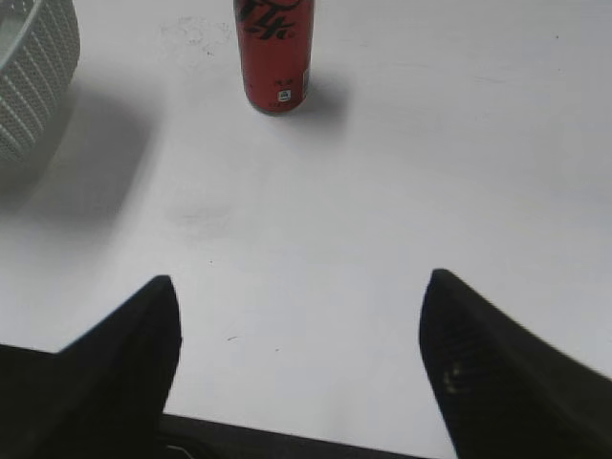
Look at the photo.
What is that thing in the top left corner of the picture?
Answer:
A light grey, textured basket or bin
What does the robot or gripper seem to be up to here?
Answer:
It seems to be hovering open over a table, perhaps about to pick something up.
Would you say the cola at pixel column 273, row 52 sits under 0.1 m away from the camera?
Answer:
no
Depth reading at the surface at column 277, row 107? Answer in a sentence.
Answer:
The z-distance from the camera to the surface at column 277, row 107 is 0.385 m.
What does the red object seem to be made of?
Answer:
Metal, probably aluminium
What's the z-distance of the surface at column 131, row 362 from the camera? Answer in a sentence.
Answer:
Along the camera's viewing axis, the surface at column 131, row 362 is 0.089 m out.
